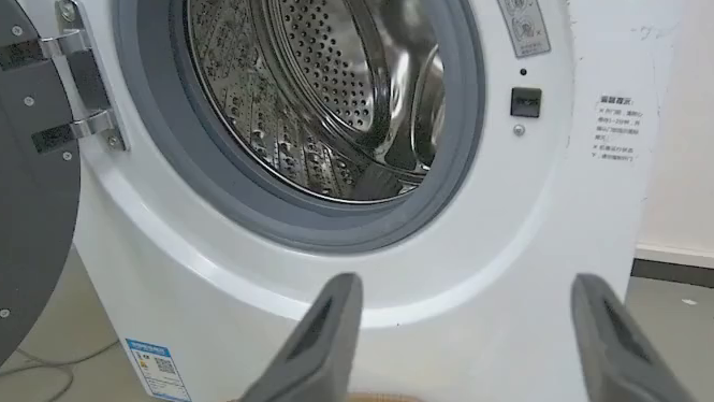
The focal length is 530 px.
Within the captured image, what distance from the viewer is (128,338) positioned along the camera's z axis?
0.72m

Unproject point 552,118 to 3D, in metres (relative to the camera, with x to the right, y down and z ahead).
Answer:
(0.145, -0.062, 0.383)

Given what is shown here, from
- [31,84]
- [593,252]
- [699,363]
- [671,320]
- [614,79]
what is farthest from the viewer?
[671,320]

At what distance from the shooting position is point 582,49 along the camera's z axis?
1.114 ft

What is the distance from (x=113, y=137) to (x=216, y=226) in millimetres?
129

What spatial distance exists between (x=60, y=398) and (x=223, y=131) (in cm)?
54.2

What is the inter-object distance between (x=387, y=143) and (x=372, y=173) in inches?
2.45

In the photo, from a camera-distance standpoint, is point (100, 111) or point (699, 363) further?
point (699, 363)

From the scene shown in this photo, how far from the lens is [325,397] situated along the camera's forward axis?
3.36 inches

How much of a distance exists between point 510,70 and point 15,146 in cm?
41.9

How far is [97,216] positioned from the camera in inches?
24.87

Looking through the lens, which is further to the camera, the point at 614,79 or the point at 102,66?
the point at 102,66

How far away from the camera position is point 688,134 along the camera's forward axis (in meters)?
0.77

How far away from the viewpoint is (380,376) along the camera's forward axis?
1.864 feet

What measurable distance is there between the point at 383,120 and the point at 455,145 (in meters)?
0.46

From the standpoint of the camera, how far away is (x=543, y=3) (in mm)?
355

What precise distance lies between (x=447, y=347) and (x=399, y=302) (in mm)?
66

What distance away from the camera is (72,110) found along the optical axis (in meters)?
0.55

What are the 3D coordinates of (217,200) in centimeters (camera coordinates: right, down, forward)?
(-13.9, 0.1, 57.3)

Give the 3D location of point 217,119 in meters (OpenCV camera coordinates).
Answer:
(-0.147, -0.085, 0.616)

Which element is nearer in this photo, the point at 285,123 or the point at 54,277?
the point at 54,277

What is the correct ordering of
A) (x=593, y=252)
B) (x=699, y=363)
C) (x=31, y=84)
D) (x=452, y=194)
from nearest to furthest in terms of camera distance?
(x=593, y=252) → (x=452, y=194) → (x=31, y=84) → (x=699, y=363)

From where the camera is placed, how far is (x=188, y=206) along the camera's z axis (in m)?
0.59
